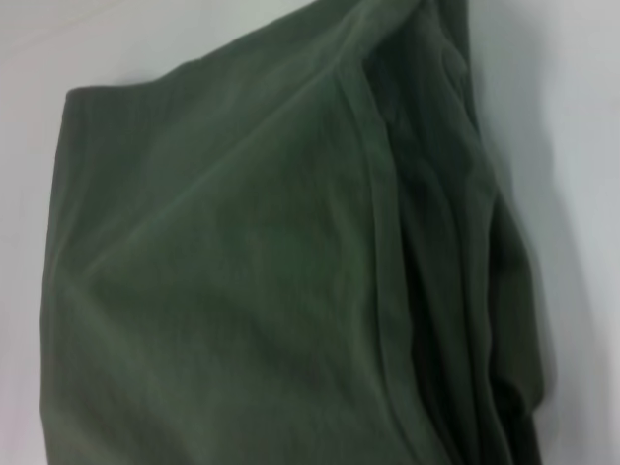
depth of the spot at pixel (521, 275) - 20.9 cm
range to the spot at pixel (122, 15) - 40.1 cm
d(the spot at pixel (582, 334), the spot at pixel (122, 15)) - 34.4 cm
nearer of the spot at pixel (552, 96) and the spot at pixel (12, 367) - The spot at pixel (552, 96)
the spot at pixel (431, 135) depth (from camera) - 22.5 cm
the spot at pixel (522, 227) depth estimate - 21.8 cm
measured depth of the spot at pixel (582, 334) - 19.7 cm
